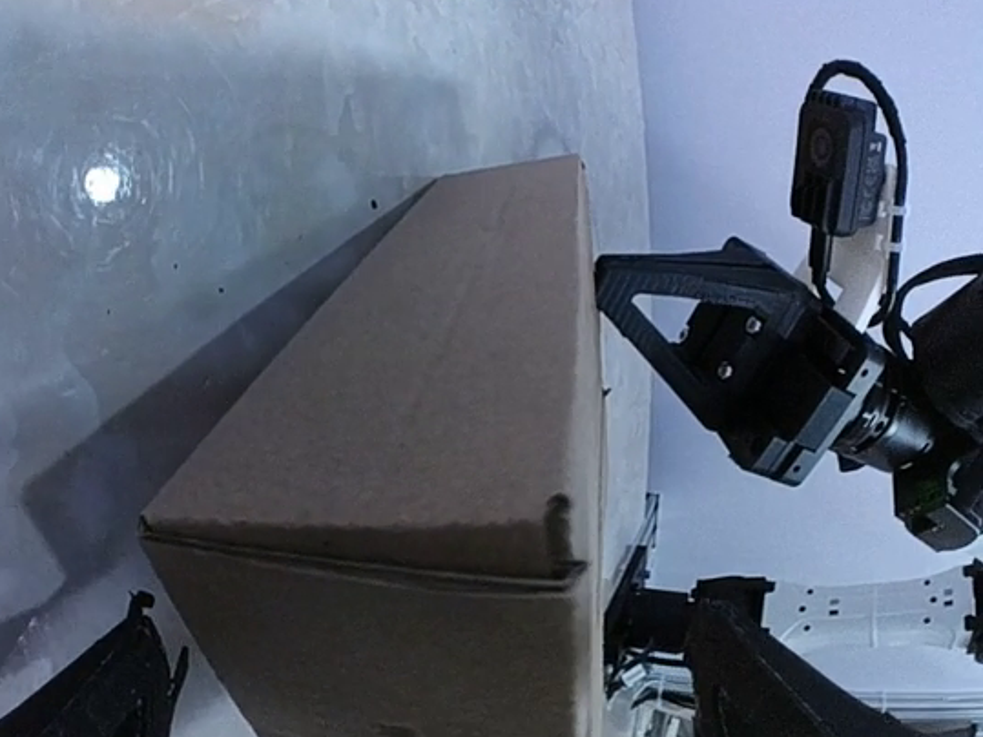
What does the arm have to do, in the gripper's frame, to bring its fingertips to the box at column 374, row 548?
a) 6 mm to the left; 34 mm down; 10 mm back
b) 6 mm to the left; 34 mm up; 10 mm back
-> b)
